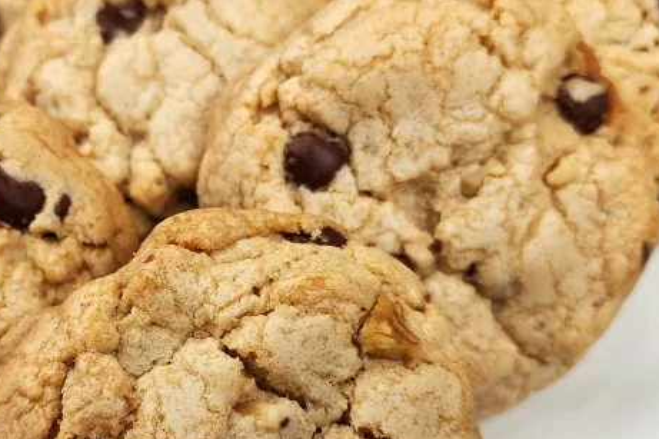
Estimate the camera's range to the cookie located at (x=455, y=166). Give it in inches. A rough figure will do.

Approx. 8 inches.

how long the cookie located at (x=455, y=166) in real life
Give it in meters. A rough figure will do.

Approx. 0.07 meters.

